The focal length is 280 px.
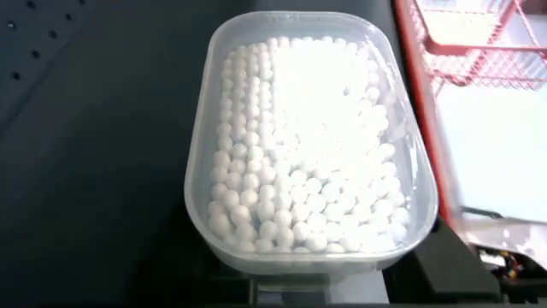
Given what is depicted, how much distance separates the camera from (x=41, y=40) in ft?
0.73

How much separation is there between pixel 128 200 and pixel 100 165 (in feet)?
0.11

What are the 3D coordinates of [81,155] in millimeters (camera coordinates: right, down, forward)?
(-127, -2, 186)

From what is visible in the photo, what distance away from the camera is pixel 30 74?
0.21 meters

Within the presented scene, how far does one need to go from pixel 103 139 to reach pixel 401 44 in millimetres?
247

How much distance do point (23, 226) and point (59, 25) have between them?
173mm

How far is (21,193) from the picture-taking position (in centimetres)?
17.5

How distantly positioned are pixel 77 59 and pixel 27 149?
0.09 m

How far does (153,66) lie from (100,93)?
4.5 centimetres

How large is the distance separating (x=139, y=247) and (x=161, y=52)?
0.16 m

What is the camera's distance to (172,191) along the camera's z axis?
0.17 metres

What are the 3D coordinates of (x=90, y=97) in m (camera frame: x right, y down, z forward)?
(-0.139, -0.047, 0.211)

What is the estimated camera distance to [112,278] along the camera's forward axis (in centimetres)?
15.3

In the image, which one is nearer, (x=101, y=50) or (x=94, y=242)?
(x=94, y=242)

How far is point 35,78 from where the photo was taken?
0.22m

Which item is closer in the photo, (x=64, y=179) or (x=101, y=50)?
(x=64, y=179)

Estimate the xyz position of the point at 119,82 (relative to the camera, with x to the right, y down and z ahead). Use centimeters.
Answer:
(-12.1, -6.0, 21.9)

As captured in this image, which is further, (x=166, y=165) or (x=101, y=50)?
(x=101, y=50)

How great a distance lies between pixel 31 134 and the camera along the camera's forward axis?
195 millimetres

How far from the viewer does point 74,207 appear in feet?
0.56

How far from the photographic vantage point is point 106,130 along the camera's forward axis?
7.63 inches
